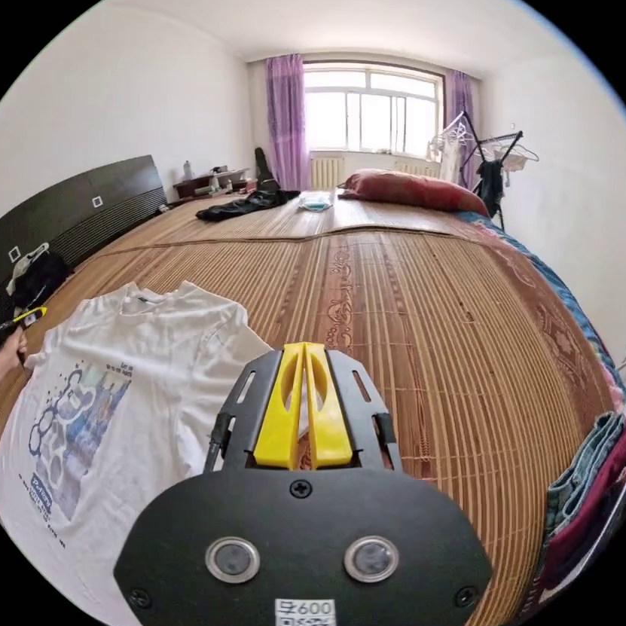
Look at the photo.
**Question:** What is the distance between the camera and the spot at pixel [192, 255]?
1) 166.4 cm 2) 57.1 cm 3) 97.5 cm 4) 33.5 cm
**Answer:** 2

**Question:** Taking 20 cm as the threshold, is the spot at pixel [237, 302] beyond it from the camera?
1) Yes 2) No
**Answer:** 1

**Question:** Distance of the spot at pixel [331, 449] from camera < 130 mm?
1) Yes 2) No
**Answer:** 1

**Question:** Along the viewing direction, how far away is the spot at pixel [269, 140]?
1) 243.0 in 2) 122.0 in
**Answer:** 2

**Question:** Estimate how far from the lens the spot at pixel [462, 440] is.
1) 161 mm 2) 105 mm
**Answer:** 1

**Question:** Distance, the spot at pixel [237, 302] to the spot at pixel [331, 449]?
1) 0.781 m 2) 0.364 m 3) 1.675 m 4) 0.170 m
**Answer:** 2

